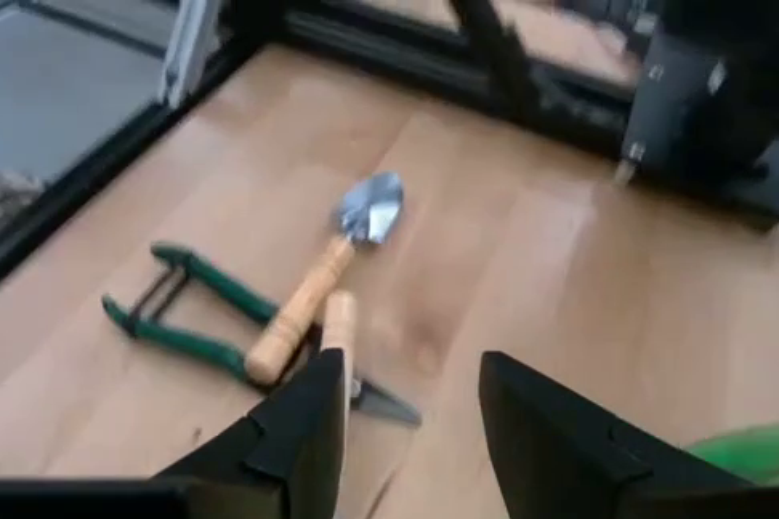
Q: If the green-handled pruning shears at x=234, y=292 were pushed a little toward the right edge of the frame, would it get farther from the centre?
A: no
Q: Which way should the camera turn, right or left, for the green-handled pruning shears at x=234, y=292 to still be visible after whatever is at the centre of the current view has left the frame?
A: left
